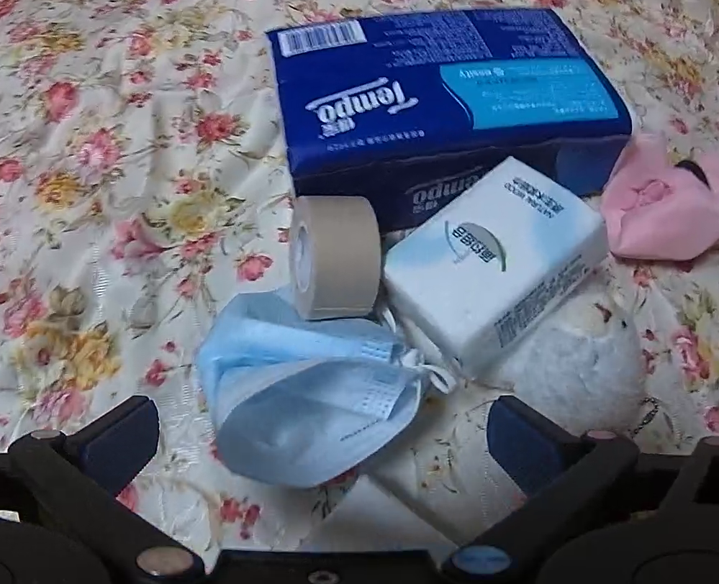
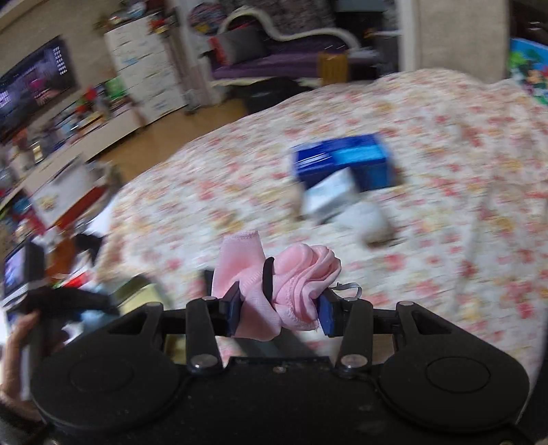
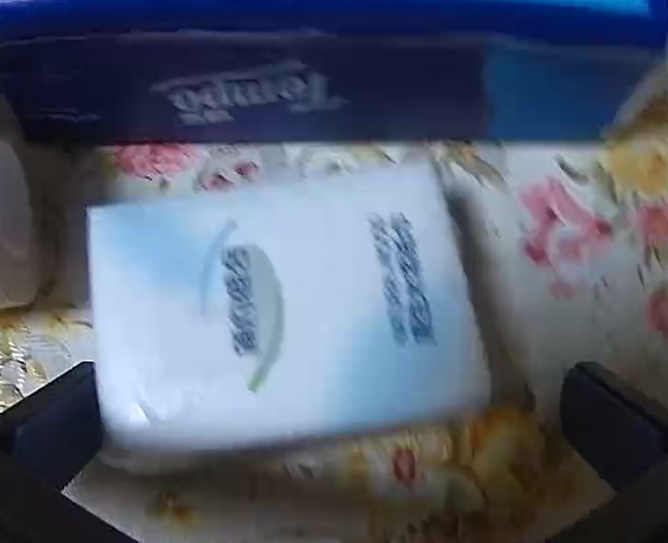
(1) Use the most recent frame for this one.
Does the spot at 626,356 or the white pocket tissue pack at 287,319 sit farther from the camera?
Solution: spot at 626,356
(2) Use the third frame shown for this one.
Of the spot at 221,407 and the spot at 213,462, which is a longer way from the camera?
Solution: spot at 213,462
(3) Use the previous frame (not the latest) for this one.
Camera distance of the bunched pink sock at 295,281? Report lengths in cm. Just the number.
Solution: 11.7
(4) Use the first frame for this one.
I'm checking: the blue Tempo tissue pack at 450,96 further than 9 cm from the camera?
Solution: yes
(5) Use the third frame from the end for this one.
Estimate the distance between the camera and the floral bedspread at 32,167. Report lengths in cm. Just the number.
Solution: 24.3
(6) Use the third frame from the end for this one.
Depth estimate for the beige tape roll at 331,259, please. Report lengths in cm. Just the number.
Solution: 18.7
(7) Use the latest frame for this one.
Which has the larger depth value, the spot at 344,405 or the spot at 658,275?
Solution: spot at 658,275
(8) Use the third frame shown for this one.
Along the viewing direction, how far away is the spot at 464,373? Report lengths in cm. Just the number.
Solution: 12.6
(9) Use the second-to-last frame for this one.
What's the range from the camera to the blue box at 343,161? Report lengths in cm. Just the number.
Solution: 35.8
